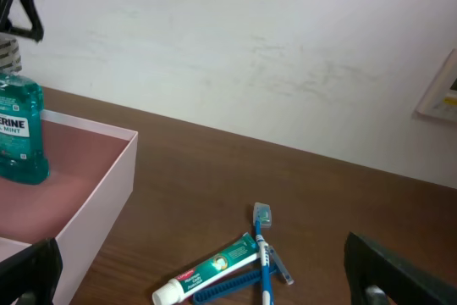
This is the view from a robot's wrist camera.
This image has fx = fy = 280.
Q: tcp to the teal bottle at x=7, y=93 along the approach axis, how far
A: roughly 0.218 m
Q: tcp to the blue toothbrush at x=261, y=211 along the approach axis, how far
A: roughly 0.239 m
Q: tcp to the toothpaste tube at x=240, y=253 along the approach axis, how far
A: roughly 0.162 m
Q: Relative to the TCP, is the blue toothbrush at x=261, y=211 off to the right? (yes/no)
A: yes
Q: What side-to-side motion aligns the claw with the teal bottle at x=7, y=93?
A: left 0.200 m
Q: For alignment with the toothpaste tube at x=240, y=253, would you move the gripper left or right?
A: right
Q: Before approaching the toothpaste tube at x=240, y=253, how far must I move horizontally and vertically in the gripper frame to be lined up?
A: right 0.054 m / down 0.161 m
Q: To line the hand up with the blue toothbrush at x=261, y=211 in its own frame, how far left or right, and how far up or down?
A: right 0.093 m / down 0.160 m
